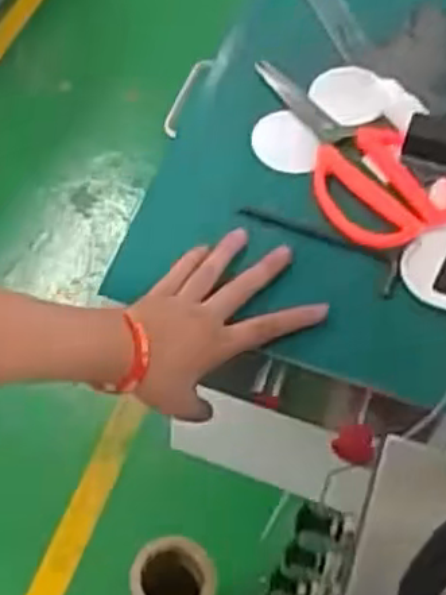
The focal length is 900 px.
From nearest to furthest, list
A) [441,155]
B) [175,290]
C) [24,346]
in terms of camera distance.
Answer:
[24,346]
[441,155]
[175,290]

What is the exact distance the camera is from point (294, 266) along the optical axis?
0.696 m

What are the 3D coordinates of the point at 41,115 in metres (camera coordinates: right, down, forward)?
(-0.376, -0.377, 1.826)

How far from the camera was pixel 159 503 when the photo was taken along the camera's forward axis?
54.85 inches

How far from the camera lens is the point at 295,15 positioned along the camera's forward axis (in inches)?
31.84

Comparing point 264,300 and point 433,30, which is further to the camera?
point 433,30

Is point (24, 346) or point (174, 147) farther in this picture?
point (174, 147)

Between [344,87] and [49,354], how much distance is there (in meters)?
0.393

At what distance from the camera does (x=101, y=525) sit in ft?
4.583

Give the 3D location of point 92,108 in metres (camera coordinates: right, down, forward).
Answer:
(-0.266, -0.384, 1.803)

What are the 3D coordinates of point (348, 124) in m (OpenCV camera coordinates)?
(0.104, -0.145, 0.759)

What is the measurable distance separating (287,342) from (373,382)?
6.6 centimetres

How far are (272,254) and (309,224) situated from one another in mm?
49

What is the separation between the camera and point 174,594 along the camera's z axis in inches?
40.76

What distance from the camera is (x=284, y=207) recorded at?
0.719 m

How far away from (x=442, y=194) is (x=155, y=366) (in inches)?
10.85

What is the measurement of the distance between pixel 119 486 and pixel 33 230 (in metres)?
0.569

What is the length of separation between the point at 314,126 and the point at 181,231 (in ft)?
0.500

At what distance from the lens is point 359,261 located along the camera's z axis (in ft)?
2.295

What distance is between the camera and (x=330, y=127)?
2.488 feet

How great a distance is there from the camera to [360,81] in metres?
0.777

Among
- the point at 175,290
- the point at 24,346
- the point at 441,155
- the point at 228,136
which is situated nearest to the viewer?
the point at 24,346

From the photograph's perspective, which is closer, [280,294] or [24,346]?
[24,346]
